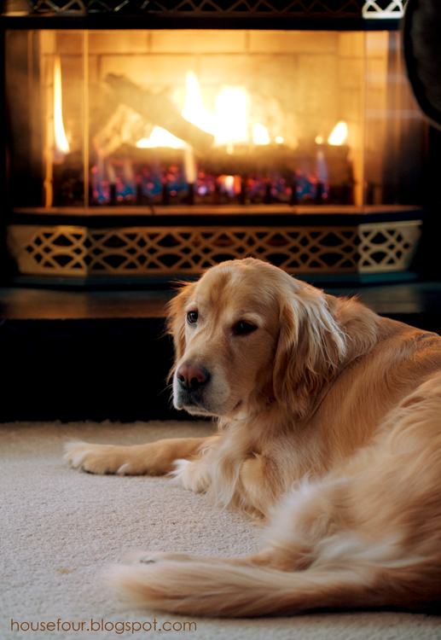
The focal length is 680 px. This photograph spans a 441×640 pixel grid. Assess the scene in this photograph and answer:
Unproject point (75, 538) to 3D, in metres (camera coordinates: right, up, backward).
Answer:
(-0.38, -0.56, -1.76)

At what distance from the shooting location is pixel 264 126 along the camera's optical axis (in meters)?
3.86

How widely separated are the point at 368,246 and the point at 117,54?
5.82 ft

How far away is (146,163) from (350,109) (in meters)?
1.20

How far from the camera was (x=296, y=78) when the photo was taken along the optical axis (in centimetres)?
382

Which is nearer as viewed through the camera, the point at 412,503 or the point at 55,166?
the point at 412,503

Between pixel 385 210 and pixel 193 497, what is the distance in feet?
8.21

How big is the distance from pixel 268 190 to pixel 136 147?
0.79 m

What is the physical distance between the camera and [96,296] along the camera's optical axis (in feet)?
11.5

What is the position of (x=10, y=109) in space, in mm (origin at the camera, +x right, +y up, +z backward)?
(-1185, 1187, -3840)

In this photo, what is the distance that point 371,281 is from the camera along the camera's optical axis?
3.88 metres

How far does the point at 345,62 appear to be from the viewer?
3.84 metres

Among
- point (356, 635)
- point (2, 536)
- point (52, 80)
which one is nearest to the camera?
point (356, 635)

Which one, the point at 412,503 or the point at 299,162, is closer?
the point at 412,503

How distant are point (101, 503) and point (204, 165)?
7.78 feet

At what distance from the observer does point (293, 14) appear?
12.1 ft

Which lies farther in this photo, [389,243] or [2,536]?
[389,243]

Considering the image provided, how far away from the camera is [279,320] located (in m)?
1.89

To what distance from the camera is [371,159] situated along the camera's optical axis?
398 centimetres

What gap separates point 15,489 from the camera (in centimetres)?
210

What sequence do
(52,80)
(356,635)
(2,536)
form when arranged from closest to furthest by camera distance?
(356,635), (2,536), (52,80)

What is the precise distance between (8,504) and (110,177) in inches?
91.3

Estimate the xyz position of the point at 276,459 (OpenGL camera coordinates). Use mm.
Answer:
(153, -380, -1853)
